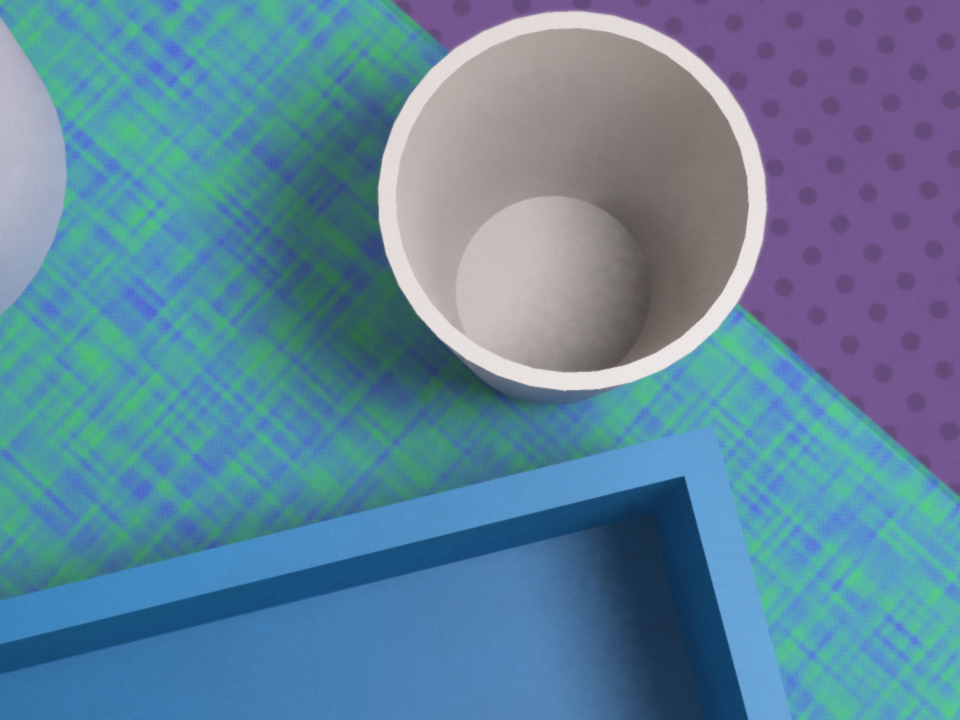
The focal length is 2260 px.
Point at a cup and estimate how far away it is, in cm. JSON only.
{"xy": [571, 203], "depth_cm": 47.1}
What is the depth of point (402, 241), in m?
0.386
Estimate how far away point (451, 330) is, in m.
0.382
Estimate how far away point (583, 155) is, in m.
0.447
